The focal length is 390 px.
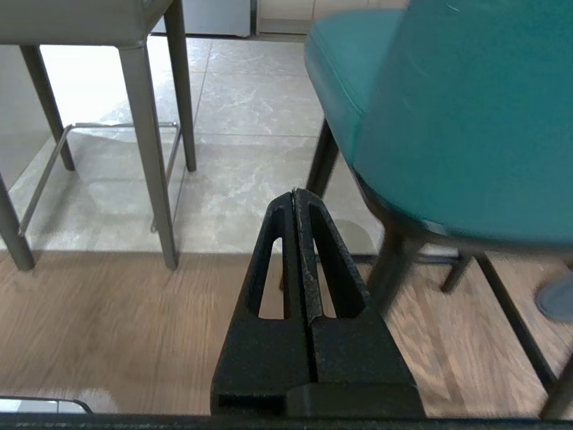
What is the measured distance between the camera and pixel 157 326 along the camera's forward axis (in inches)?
33.31

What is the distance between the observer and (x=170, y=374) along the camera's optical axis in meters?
0.771

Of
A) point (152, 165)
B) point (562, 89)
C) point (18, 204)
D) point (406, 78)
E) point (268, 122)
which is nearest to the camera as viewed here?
point (562, 89)

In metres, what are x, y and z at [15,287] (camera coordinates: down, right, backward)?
(0.174, -0.650, -0.878)

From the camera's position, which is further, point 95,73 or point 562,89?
point 95,73

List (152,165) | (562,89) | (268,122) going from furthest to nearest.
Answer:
(268,122) → (152,165) → (562,89)

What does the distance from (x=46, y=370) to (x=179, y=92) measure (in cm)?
77.0

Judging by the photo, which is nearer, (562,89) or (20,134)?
(562,89)

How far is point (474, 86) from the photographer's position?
0.731 ft

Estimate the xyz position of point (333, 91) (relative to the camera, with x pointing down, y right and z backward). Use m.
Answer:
(-0.128, 0.048, -0.402)

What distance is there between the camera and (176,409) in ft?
2.377

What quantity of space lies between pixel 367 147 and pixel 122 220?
3.074ft

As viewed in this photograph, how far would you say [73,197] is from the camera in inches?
44.53

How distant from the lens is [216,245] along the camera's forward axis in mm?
1042

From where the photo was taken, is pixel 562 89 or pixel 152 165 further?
pixel 152 165

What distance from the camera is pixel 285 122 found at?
1592 millimetres

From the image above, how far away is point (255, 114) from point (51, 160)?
2.767 ft

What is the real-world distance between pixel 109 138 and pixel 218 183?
0.496 meters

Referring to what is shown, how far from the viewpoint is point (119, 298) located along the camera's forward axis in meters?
0.887

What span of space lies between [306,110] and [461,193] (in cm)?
148.2

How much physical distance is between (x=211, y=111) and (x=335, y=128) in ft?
4.342

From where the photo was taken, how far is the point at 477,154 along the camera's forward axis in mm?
249

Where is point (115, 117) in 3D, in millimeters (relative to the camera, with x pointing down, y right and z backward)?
(-392, -692, -1515)
